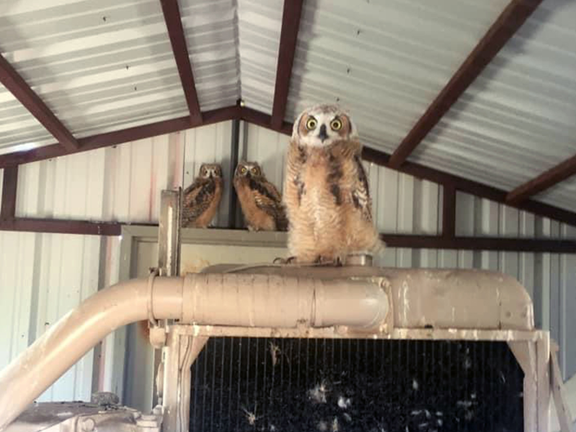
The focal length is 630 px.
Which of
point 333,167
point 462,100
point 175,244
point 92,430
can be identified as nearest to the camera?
point 92,430

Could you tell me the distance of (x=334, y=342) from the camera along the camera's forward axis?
1513 millimetres

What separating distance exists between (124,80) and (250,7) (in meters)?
0.92

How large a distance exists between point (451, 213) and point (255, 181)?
51.4 inches

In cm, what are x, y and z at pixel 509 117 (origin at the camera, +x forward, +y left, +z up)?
(293, -103, 46)

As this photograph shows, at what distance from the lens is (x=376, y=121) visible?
3525mm

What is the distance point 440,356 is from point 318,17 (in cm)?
155

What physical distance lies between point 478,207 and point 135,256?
89.2 inches

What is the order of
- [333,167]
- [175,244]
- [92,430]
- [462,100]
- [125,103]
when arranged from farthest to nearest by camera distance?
1. [125,103]
2. [462,100]
3. [333,167]
4. [175,244]
5. [92,430]

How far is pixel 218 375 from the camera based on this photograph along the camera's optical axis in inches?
58.6

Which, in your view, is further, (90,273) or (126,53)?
(90,273)

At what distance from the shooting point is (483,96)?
2.78 meters

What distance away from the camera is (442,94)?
9.27 feet

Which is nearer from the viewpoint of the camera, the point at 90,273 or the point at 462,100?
the point at 462,100

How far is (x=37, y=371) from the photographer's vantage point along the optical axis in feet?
4.32

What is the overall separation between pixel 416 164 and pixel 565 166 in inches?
41.8

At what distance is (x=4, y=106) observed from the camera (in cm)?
313

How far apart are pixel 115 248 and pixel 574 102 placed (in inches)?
111

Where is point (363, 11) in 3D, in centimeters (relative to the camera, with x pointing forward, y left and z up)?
(239, -29, 77)

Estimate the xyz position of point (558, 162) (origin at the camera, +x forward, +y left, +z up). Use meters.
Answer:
(3.28, -1.41, 0.28)

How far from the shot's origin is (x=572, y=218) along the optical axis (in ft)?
13.4

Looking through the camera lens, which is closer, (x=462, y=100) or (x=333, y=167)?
(x=333, y=167)

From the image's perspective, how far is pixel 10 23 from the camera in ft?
7.94
